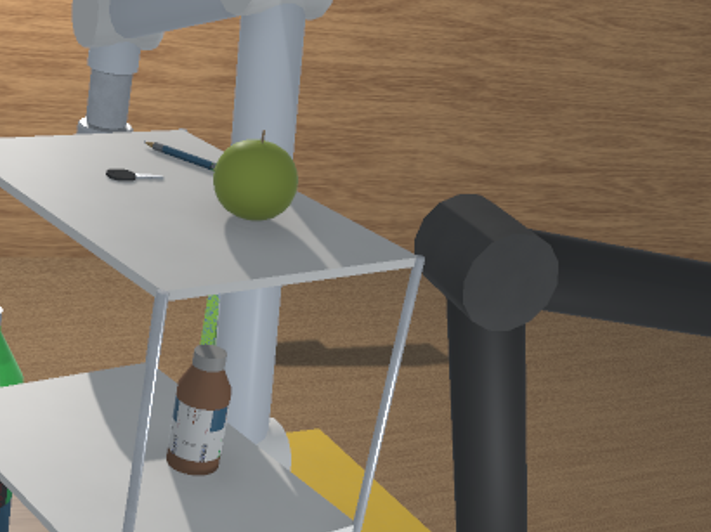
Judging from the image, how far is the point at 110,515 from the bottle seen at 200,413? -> ~0.127 m.
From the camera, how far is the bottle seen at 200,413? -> ~1.162 m.
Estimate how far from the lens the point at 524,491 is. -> ~1.238 m.
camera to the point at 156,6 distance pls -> ~1.532 m.
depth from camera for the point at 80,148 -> ~1.181 m.
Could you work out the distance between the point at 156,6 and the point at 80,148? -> ~0.402 m.
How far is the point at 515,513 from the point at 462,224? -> ~0.297 m.
